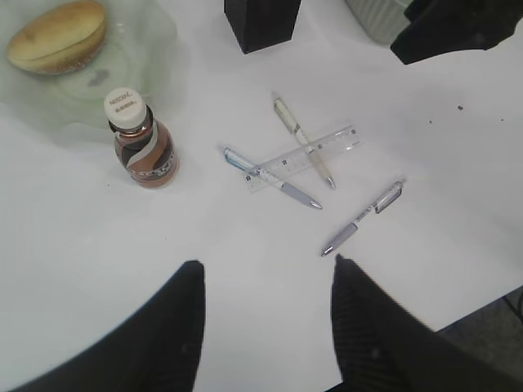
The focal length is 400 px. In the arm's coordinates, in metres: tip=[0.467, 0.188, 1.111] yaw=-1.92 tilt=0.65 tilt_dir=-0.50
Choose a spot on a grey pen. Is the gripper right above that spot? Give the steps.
Grey pen: pixel (240, 162)
Spot straight below the gripper: (231, 292)
Offset right in the image: about 0.008 m
Offset up in the image: about 0.154 m
Image right, in the arm's axes = (cos(yaw), sin(yaw)) = (cos(-1.92), sin(-1.92)) = (-0.342, -0.940)
Image up, in the arm's axes = (-sin(yaw), cos(yaw)) = (0.940, -0.342)
Move = offset right * image right + offset up * image up = 0.008 * (-0.342, -0.940) + 0.154 * (0.940, -0.342) = (0.142, -0.060) m
Goal = tip + move = (0.467, 0.188) + (0.142, -0.060) = (0.609, 0.128) m
Length of the move = sqrt(0.142^2 + (-0.060)^2) = 0.154 m
Lined up (within 0.02 m)? 0.154 >= 0.02, so no
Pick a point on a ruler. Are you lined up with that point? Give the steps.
Ruler: pixel (341, 140)
Spot straight below the gripper: (231, 292)
Offset right in the image: about 0.137 m
Offset up in the image: about 0.189 m
Image right, in the arm's axes = (cos(yaw), sin(yaw)) = (cos(-1.92), sin(-1.92)) = (-0.342, -0.940)
Image up, in the arm's axes = (-sin(yaw), cos(yaw)) = (0.940, -0.342)
Move = offset right * image right + offset up * image up = 0.137 * (-0.342, -0.940) + 0.189 * (0.940, -0.342) = (0.131, -0.193) m
Goal = tip + move = (0.467, 0.188) + (0.131, -0.193) = (0.598, -0.005) m
Length of the move = sqrt(0.131^2 + (-0.193)^2) = 0.233 m
Lined up (within 0.02 m)? 0.233 >= 0.02, so no
